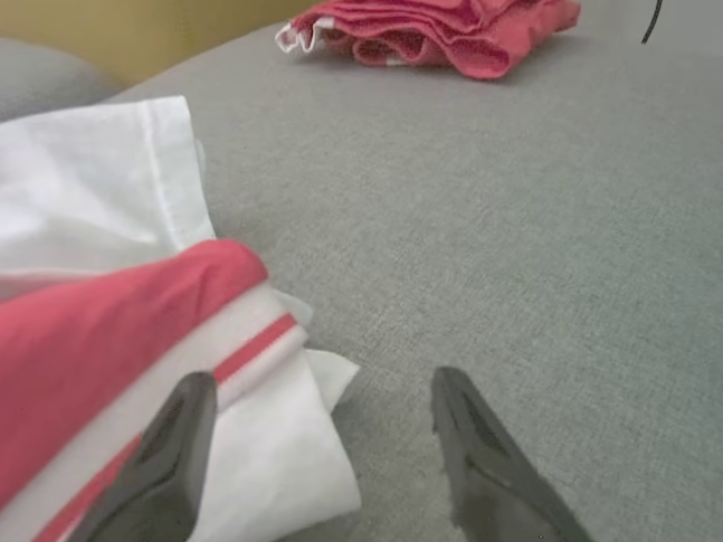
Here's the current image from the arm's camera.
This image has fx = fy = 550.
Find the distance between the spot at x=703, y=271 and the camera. 23.0 cm.
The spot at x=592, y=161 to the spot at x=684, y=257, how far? 7.5 cm.
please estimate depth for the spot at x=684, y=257 23.6 cm.
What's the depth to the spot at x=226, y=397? 11.5 cm.
